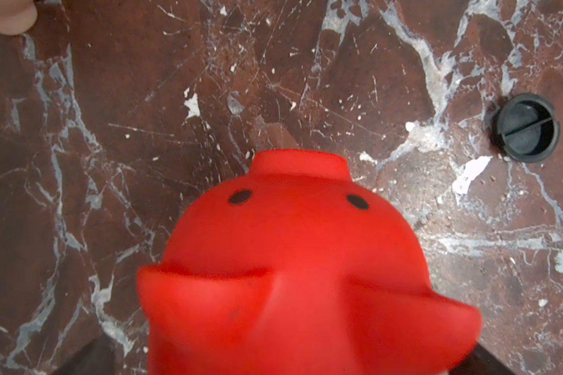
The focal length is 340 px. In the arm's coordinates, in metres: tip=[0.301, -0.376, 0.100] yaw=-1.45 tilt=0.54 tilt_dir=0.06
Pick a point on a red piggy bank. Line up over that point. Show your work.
Red piggy bank: at (303, 339)
Where the gripper would land: (279, 354)
Offset right in the picture ≈ 0.005 m
Offset up in the picture ≈ 0.010 m
Picture right, in the arm's axes = (cos(yaw), sin(yaw)) = (cos(-1.45), sin(-1.45)) = (0.121, -0.993)
Picture up, in the arm's axes = (-sin(yaw), cos(yaw)) = (0.993, 0.121)
Move = offset right × picture right + offset up × picture up = 0.005 × (0.121, -0.993) + 0.010 × (0.993, 0.121) = (0.011, -0.004) m
Target = tip + move = (0.301, -0.376) + (0.011, -0.004) = (0.312, -0.380) m
Length of the move = √(0.011² + (-0.004)²) = 0.012 m
Lined up before moving (within 0.02 m)? 0.012 < 0.02, so yes
